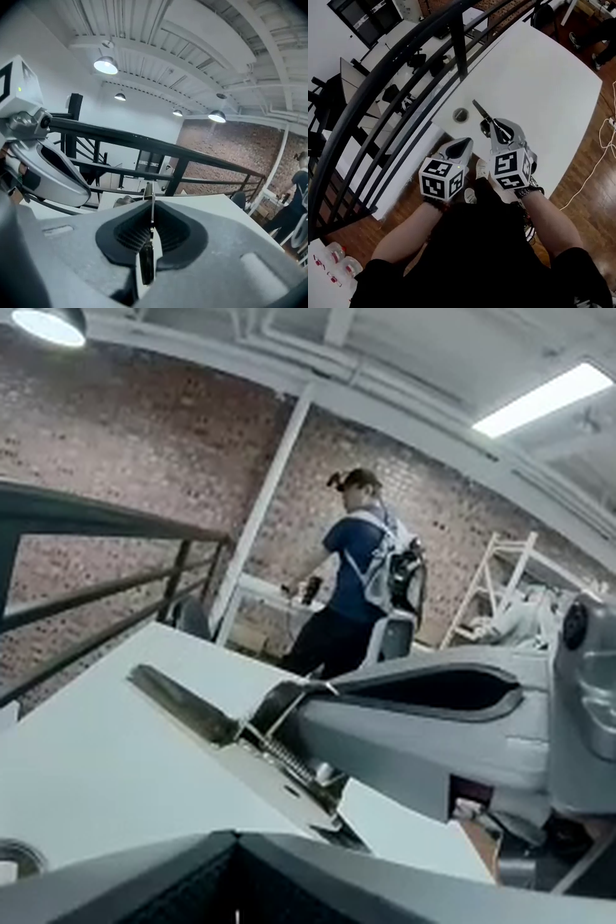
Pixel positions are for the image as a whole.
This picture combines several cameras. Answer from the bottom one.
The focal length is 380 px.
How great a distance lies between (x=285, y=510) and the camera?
335.3 cm

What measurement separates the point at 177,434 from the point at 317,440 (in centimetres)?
127.1

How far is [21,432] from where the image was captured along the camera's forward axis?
293.2 centimetres

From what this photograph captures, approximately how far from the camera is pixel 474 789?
0.12 metres

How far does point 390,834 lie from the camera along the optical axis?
1.451 ft

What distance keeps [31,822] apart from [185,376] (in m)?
3.82

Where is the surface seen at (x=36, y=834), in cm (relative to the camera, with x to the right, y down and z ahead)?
(-20.0, 16.6, 21.2)

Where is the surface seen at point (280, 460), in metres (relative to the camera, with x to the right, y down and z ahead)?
(-0.210, -1.348, 3.173)

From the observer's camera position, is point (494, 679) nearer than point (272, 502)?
Yes

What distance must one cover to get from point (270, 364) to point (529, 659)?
3650 millimetres

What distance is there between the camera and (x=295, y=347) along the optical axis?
9.042 ft

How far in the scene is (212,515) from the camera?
3.35 m

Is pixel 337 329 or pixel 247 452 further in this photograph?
pixel 247 452

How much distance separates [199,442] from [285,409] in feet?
2.70

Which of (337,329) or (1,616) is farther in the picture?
(337,329)

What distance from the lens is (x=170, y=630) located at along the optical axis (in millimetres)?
830

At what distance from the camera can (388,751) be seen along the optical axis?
5.23 inches
